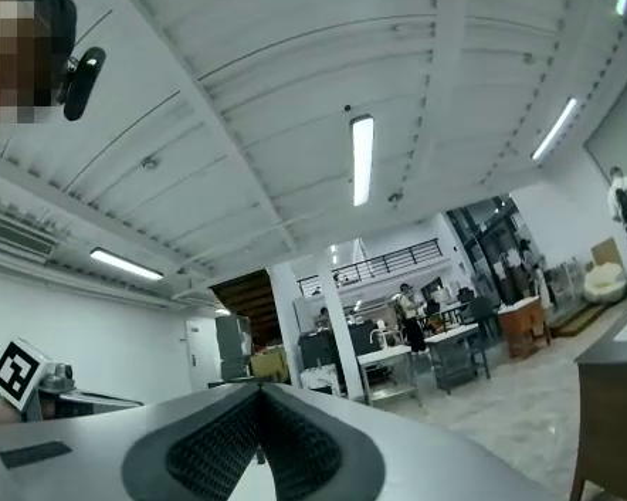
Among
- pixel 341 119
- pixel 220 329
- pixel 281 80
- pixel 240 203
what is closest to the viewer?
pixel 281 80

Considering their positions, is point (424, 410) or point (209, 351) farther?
point (209, 351)

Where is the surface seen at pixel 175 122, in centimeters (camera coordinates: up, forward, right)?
(105.5, 135.7, -101.9)

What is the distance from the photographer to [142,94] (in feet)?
3.442

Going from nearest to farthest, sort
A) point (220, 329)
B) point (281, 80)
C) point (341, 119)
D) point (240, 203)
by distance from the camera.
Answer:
point (281, 80), point (341, 119), point (240, 203), point (220, 329)

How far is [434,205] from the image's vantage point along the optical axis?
3734 millimetres

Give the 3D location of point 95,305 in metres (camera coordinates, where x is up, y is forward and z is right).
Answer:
(-0.861, 2.389, -3.667)

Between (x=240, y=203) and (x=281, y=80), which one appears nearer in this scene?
(x=281, y=80)

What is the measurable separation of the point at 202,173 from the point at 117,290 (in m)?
2.652

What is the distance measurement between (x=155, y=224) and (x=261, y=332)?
3366 millimetres

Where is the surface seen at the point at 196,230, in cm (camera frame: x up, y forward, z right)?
(31.3, 268.4, -159.9)

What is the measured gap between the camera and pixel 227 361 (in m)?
3.349

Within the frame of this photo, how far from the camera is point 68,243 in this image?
166.2 cm

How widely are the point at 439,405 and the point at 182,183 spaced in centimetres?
395.1

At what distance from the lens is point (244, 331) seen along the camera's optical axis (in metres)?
3.755

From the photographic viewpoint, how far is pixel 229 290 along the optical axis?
4.360 m

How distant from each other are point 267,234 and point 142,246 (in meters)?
1.864

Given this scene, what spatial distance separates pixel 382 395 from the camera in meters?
2.545

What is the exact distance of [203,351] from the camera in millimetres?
4045

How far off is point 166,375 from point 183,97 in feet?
15.972

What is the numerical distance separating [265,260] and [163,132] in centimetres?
267.5

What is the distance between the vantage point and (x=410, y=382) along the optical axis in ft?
8.727

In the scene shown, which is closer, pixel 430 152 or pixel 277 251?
pixel 430 152
